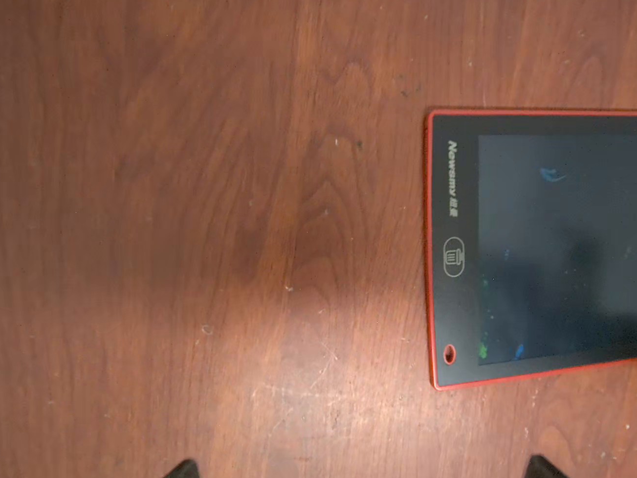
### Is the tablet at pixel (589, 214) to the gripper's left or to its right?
right

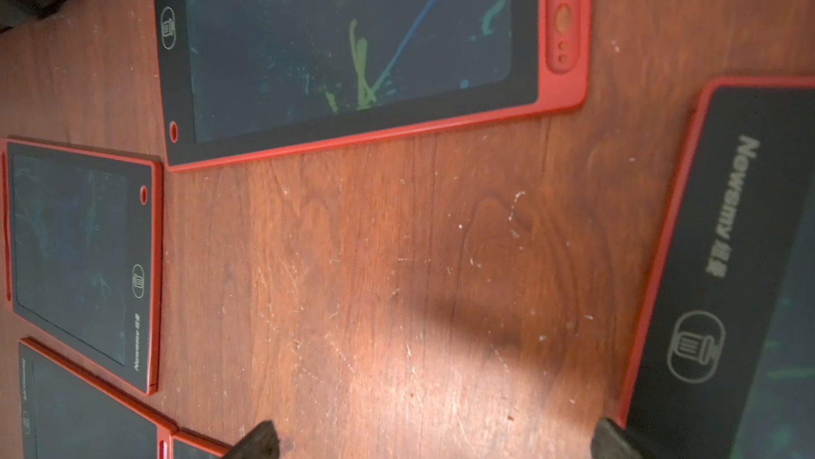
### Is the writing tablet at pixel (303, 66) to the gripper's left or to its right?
left

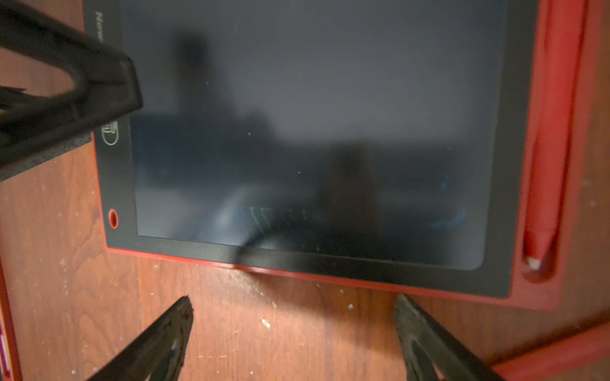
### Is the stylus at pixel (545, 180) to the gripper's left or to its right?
right

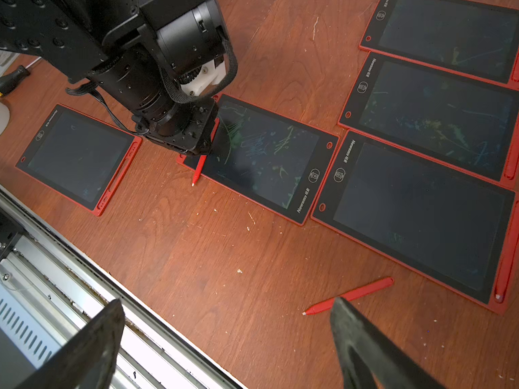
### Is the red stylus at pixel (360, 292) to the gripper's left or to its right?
right

